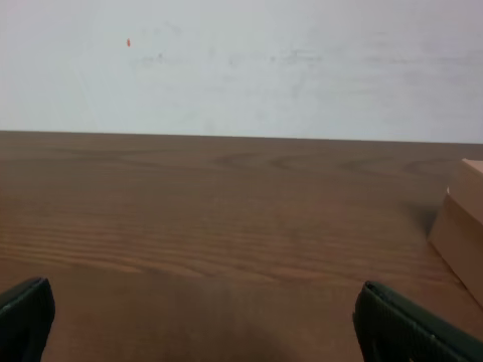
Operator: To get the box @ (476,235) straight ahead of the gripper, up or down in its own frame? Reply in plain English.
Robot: In the gripper frame, the vertical direction toward the box @ (476,235) is down.
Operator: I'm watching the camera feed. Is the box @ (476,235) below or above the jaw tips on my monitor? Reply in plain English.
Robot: In the photo, the box @ (476,235) is above the jaw tips.
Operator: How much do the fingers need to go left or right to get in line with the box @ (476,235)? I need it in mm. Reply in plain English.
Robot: Laterally, the box @ (476,235) lies away from the gripper tips by 247 millimetres to the right.
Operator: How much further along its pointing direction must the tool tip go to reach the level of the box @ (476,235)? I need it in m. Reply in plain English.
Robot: Ignoring sideways offset, the box @ (476,235) is ahead of the fingertips along the approach axis by 0.170 metres.
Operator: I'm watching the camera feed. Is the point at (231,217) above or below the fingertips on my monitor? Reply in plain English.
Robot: In the picture, the point at (231,217) is above the fingertips.
